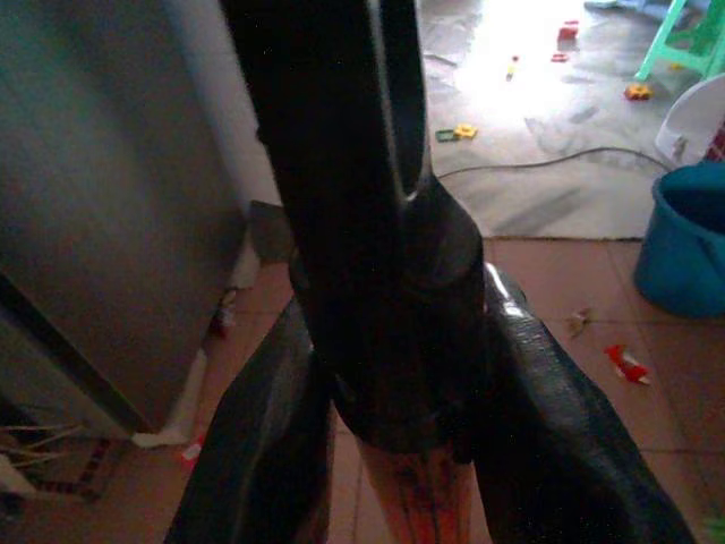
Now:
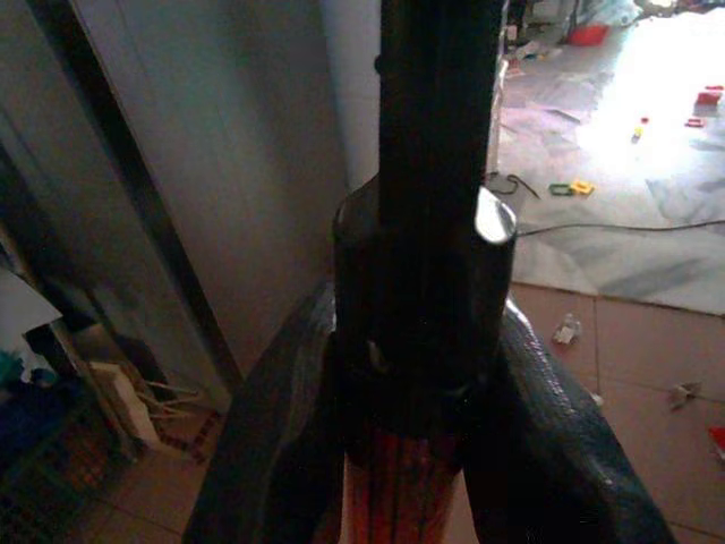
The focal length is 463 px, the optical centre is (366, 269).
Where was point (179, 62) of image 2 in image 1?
out of view
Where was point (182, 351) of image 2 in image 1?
[39, 384]
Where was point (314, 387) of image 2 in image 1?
on the gripper
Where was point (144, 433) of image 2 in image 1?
[14, 485]
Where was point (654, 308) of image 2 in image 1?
[545, 242]
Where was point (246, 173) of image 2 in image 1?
[74, 158]
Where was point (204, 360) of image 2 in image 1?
[69, 389]
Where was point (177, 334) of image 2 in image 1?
[24, 366]
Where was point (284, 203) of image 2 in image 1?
[138, 188]
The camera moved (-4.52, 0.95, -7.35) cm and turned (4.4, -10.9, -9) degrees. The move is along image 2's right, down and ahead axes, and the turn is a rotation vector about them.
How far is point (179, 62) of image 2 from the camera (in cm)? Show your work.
Match in image 1: out of view, so can't triangulate
Depth by eye ≈ 60.9 cm
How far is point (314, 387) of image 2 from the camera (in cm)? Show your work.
Match in image 1: it moves with the camera, so can't triangulate
Depth by eye ≈ 6.4 cm
